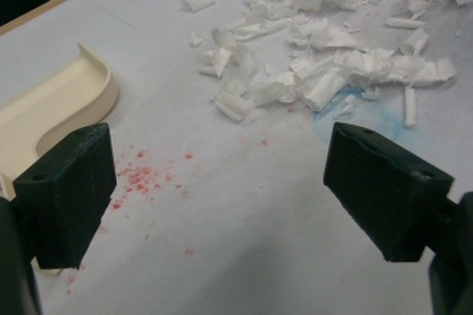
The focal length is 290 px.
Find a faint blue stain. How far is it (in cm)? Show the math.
Position in the image: (371, 115)
Edge pixels: (314, 116), (390, 113)
Size in the image = √((390 − 314)² + (116 − 113)²) = 76 px
Real size ≈ 4.1 cm
Distance = focal length × real size / size in the image = 290 × 4.1 / 76 = 15.6 cm
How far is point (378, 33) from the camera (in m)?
0.20
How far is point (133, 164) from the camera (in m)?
0.18
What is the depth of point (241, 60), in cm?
20.2
